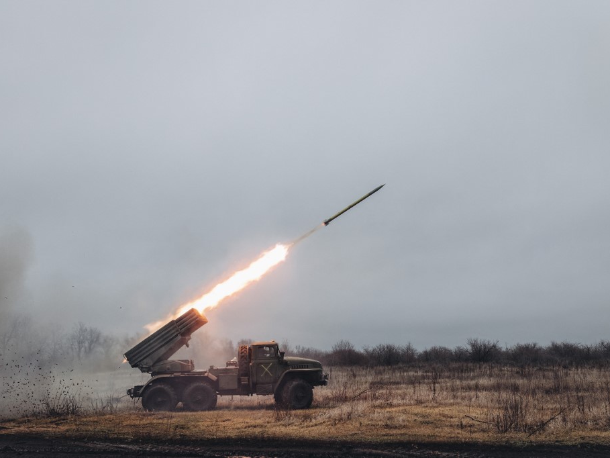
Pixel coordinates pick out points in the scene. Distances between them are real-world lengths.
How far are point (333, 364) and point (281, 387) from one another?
31.2 meters

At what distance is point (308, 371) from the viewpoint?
817 inches

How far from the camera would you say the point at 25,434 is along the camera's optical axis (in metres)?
15.0

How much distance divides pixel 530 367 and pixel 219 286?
25.7 m

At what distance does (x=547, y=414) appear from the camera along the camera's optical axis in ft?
53.2

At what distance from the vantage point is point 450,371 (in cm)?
3637

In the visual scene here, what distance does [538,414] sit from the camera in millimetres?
16261

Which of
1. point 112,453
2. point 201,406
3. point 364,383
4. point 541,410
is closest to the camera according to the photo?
point 112,453

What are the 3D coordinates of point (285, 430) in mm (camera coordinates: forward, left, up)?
(14593, 594, -6171)

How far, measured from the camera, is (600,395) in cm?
2022

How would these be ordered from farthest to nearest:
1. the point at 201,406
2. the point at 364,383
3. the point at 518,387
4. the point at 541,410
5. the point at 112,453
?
the point at 364,383 → the point at 518,387 → the point at 201,406 → the point at 541,410 → the point at 112,453

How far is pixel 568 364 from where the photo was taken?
128 ft

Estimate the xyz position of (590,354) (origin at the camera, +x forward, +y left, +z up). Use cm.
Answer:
(4764, -2863, -1265)

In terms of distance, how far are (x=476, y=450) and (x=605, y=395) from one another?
39.4 feet

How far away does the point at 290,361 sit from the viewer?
21.0 meters

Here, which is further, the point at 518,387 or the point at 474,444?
the point at 518,387

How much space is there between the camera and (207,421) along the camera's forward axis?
1652 cm

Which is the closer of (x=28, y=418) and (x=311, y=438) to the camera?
(x=311, y=438)

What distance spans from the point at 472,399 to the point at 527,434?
6832 mm

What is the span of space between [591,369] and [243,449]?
31.4 meters

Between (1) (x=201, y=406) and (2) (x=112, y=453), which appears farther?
(1) (x=201, y=406)

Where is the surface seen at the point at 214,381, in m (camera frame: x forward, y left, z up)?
(20.77, 3.93, -6.62)

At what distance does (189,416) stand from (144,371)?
165 inches
